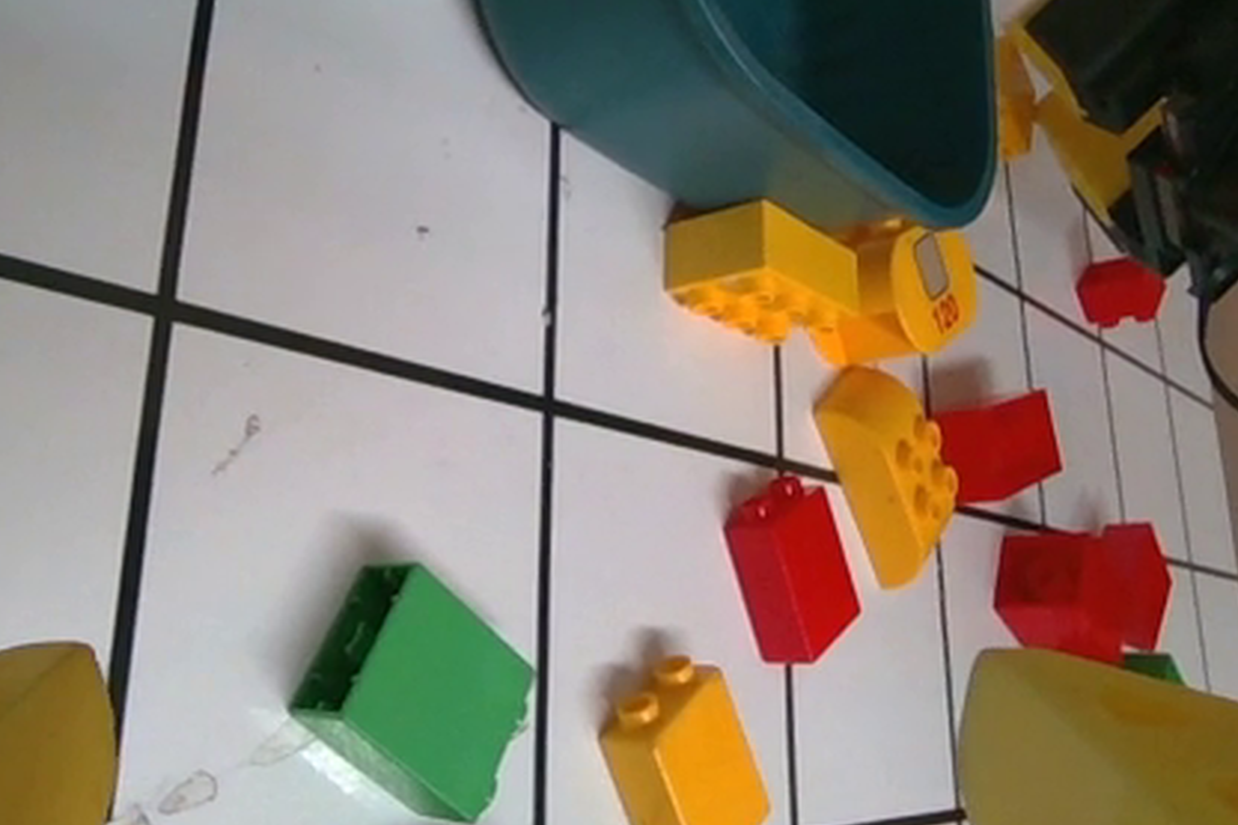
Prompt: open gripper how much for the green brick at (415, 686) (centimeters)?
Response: Probably around 4.2 cm.

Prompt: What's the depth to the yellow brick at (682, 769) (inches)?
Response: Its depth is about 10.2 in.

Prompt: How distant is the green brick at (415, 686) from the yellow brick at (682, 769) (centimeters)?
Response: Somewhere around 8.1 cm.

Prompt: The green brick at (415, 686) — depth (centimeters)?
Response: 21.1 cm.

